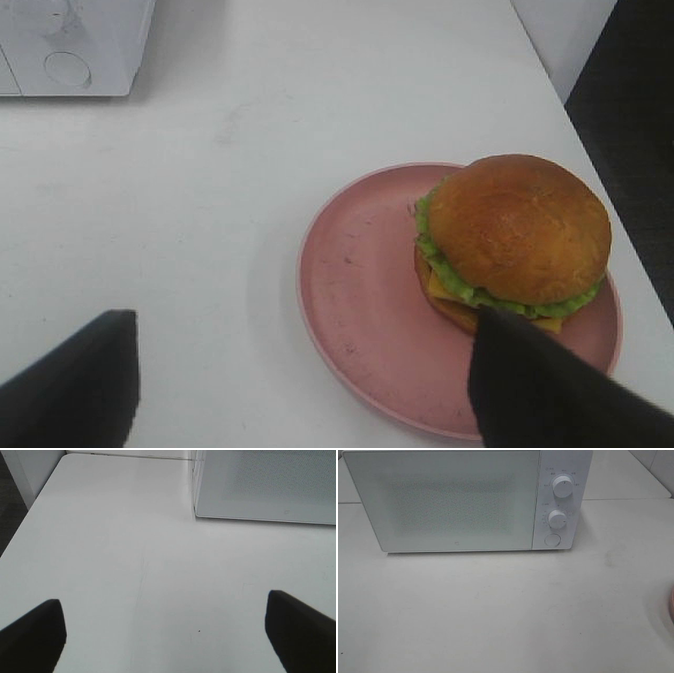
**Compute the distance along the gripper's forward axis from the finger tips to the round pink plate at [368, 294].**
~9.3 inches

**Please estimate how far the burger at [512, 241] lies ahead of the gripper tips along its pointing axis.**
~7.0 inches

**Estimate how far the burger at [512, 241] sits to the left or right of the gripper tips.**
right: 4.5 inches

**How far should you strafe to line up with the round pink plate at [368, 294]?**
right: 1.9 inches

